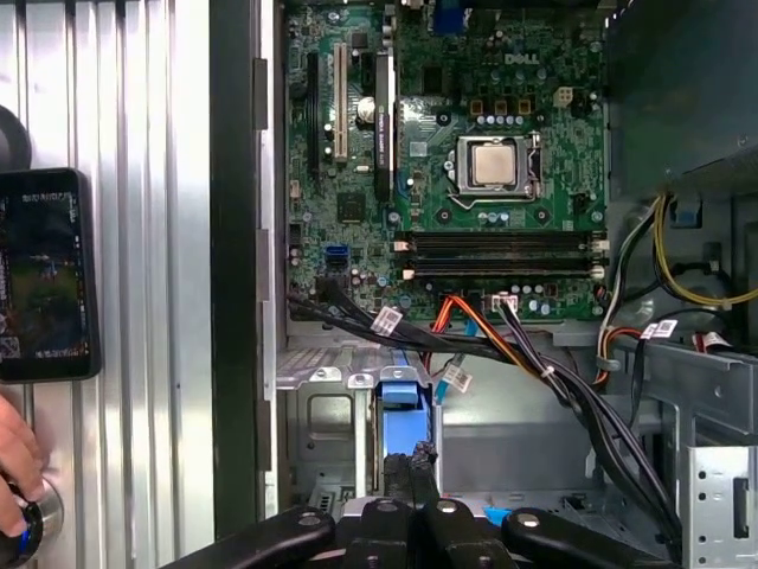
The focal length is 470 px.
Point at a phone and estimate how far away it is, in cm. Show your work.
Location: (43, 273)
Edge pixels: (50, 168), (50, 381)
Size in the image = 381 - 168 = 213 px
Physical size ≈ 16.6 cm
Distance = focal length * physical size / size in the image = 470 * 16.6 / 213 = 36.6 cm
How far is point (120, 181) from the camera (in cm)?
37.6
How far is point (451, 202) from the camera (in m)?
0.36
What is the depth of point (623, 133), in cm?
34.9
